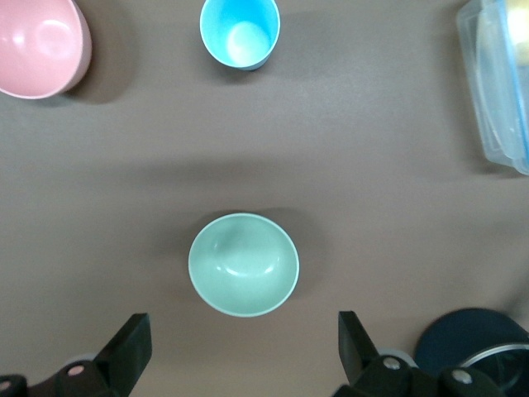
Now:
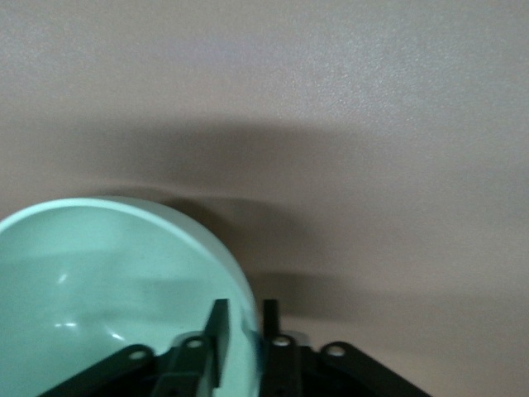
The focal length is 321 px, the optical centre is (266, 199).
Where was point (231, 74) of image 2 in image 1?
[269, 160]
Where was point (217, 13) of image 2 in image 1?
[261, 140]
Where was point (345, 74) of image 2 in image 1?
[311, 155]
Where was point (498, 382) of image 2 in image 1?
[397, 266]
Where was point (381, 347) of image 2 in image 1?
[346, 260]
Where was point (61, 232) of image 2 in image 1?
[211, 231]
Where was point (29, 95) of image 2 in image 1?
[189, 179]
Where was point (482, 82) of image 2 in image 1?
[361, 150]
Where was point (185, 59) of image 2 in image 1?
[251, 157]
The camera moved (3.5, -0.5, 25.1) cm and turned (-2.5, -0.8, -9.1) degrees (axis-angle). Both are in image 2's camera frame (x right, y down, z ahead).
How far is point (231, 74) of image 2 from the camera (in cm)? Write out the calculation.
In image 1: (269, 160)
Lens distortion: small
Without the rotation = (269, 160) rotated by (2.5, 0.8, 9.1) degrees = (281, 147)
Shift in y = 147 - 74 = 73 px
Pixels from centre = 147 - 199 = -52 px
Depth = (focal length × move down - pixels from centre × move ahead) / shift = (321 × (-0.5) - (-52) × 25.1) / 73 = (-160.5 - (-1305.2)) / 73 = 1144.7 / 73 = 15.7 cm
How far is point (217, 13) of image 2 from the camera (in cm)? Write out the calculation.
In image 1: (261, 140)
Lens distortion: small
Without the rotation = (261, 140) rotated by (2.5, 0.8, 9.1) degrees = (276, 126)
Shift in y = 126 - 13 = 113 px
Pixels from centre = 126 - 199 = -73 px
Depth = (focal length × move down - pixels from centre × move ahead) / shift = (321 × (-0.5) - (-73) × 25.1) / 113 = (-160.5 - (-1832.3)) / 113 = 1671.8 / 113 = 14.8 cm
